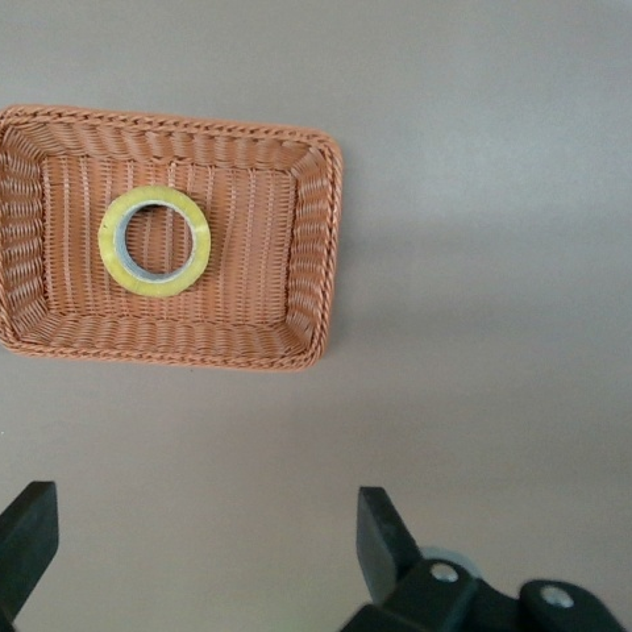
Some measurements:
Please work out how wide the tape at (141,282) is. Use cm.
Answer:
about 11.2 cm
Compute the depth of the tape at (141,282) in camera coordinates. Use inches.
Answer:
about 20.8 in
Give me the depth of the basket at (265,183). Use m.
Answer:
about 0.561 m
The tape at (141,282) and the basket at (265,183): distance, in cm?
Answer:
about 17.4 cm
